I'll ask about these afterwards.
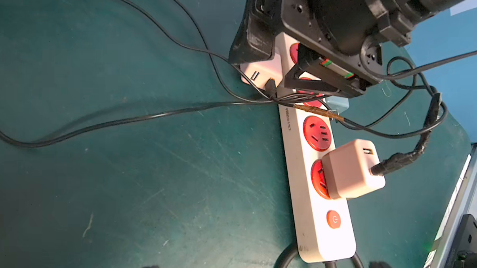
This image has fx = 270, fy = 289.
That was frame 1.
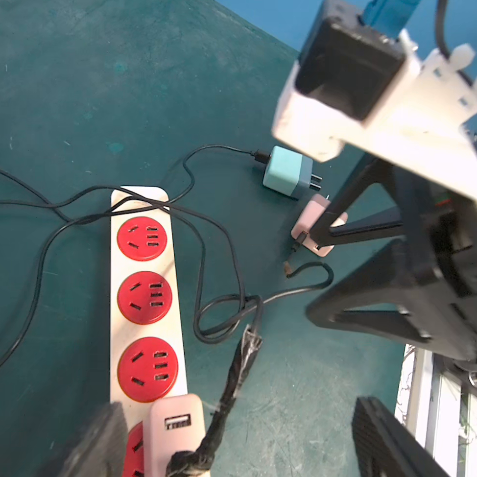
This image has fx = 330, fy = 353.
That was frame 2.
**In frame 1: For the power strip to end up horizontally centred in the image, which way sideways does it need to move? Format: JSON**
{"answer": "left"}

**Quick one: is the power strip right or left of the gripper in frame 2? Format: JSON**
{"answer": "left"}

